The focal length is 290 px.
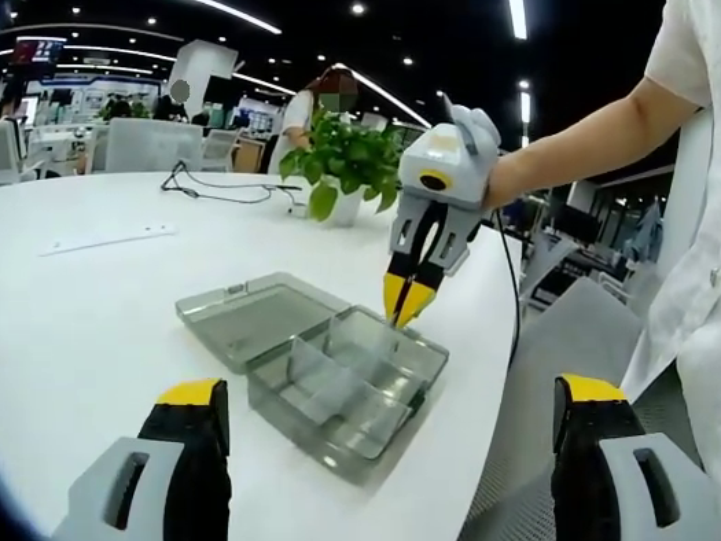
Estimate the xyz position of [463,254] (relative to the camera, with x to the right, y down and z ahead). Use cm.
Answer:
(9.3, -1.4, 25.2)

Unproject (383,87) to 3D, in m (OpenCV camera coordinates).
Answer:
(0.367, -3.414, 4.621)

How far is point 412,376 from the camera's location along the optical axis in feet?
0.962

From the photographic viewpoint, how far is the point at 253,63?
4.515 m

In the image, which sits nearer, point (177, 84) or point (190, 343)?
point (190, 343)

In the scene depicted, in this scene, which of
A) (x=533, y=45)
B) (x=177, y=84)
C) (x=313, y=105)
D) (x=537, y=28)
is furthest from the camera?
(x=177, y=84)

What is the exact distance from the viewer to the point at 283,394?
23.1 cm

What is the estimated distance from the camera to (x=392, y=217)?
1.097m

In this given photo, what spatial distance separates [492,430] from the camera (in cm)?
23.7

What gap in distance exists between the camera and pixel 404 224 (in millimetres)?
274

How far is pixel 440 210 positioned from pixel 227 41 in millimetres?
6101

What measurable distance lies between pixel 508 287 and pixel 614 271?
8.302 feet

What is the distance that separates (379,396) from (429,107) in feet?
19.230

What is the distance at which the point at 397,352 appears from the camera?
11.90 inches

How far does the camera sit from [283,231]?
2.055ft

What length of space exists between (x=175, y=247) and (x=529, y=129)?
559.2 centimetres

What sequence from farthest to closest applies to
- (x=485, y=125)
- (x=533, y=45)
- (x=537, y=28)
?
(x=533, y=45), (x=537, y=28), (x=485, y=125)

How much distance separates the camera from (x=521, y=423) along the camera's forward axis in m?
0.244

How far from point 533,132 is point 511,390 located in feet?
18.165

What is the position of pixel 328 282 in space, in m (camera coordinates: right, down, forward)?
(-0.050, 0.019, 0.460)

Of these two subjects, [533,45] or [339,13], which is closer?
[533,45]

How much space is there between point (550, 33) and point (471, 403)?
11.695ft
